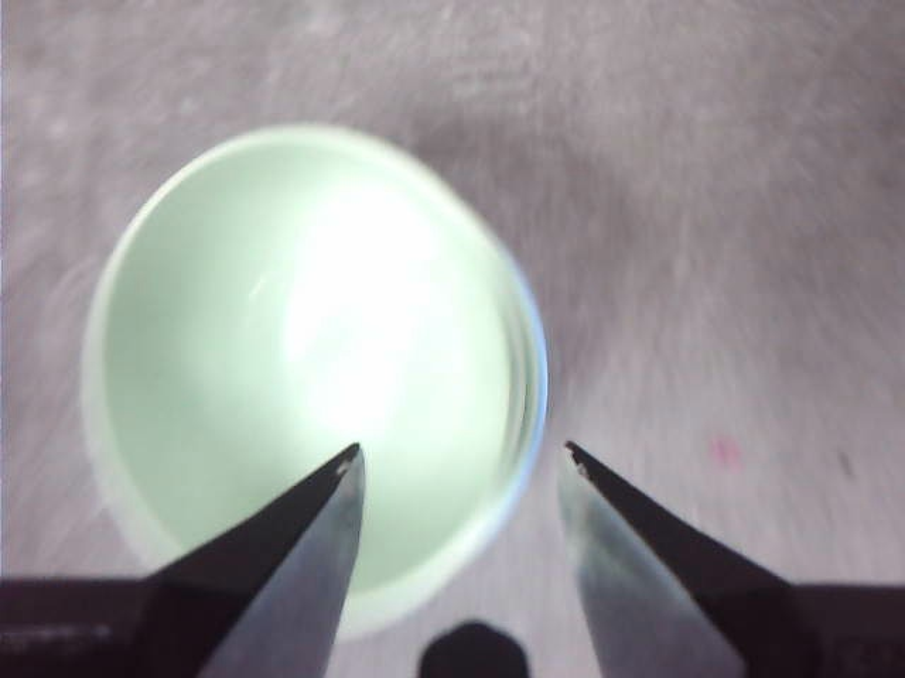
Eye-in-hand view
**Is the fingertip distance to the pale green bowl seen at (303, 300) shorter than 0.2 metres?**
Yes.

